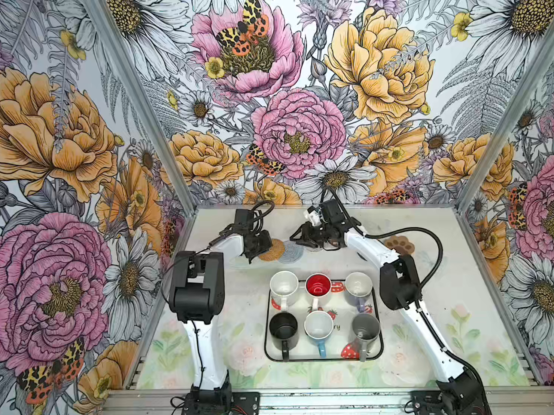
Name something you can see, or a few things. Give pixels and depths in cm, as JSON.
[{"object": "blue handled white mug", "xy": [318, 325], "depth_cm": 85.9}, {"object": "strawberry print serving tray", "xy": [335, 330], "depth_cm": 89.2}, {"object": "aluminium front rail", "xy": [116, 409], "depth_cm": 76.7}, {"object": "lavender mug", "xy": [360, 284], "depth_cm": 93.4}, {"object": "grey mug", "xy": [365, 328], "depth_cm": 86.0}, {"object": "black mug", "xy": [283, 328], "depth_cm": 87.5}]
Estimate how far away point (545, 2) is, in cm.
74.8
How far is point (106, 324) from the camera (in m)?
0.770
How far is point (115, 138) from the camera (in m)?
0.814
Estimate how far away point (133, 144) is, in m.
0.896
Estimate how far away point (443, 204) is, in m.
1.302
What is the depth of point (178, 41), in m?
0.813
